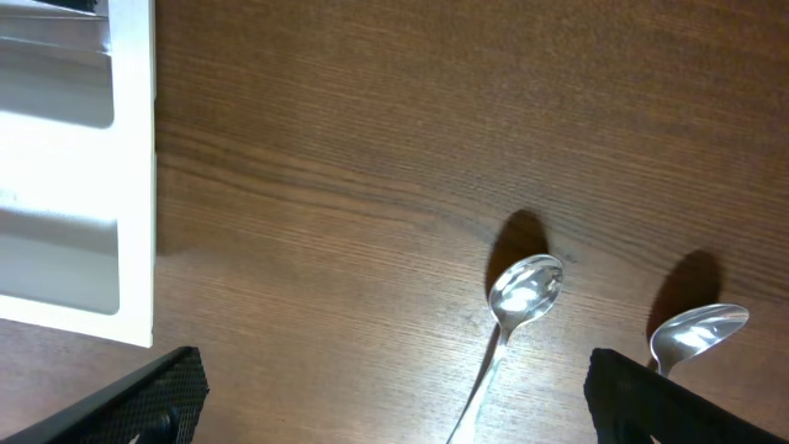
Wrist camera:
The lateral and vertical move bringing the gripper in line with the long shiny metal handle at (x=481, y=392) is 6.4 centimetres right and 16.1 centimetres down.
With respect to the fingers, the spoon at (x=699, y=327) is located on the right.
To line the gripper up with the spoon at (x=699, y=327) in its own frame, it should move 18.6 centimetres right and 8.7 centimetres down.
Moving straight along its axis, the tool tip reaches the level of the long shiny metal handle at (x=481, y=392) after 13.8 centimetres.
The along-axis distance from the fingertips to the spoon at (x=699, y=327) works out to 12.1 centimetres.
